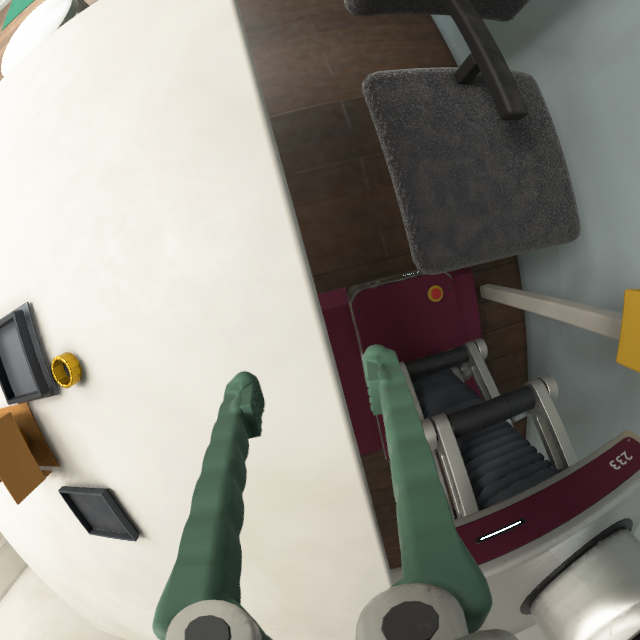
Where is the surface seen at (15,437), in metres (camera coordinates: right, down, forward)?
(-0.530, 0.204, 0.319)

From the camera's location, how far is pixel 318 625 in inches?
19.61

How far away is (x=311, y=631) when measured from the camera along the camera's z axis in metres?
0.508

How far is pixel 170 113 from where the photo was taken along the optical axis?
0.294 metres

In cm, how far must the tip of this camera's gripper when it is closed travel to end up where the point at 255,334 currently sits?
19.3

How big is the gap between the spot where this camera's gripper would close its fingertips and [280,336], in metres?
0.185

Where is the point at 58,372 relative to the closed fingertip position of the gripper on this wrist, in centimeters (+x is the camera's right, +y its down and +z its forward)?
(-39.5, 4.6, 17.7)

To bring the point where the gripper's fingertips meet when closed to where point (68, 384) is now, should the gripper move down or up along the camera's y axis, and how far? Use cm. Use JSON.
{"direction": "down", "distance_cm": 6.1}

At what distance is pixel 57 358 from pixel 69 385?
1.71 inches

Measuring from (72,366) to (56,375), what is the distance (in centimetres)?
4.5

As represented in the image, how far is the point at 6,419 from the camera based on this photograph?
0.312 m

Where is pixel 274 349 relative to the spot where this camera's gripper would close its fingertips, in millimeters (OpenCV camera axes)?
(-48, 0, 183)

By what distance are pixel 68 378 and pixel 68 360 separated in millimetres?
46

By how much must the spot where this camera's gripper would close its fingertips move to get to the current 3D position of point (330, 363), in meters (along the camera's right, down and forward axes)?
(0.016, 0.017, 0.188)

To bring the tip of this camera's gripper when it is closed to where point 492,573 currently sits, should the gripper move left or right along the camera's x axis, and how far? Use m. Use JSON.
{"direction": "right", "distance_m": 0.146}

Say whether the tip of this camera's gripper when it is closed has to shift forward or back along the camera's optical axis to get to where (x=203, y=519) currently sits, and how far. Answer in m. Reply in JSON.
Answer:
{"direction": "back", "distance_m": 0.104}

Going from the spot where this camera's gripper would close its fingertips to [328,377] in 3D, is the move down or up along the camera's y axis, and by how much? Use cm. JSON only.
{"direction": "down", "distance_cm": 3.4}

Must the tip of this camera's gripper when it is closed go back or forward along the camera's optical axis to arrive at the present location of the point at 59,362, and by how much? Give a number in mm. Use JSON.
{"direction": "forward", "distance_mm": 178}

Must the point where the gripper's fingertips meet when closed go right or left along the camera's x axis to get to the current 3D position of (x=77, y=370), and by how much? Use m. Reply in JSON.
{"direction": "left", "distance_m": 0.351}

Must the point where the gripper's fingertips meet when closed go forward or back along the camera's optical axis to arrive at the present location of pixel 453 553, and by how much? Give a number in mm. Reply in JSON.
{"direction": "back", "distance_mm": 126}
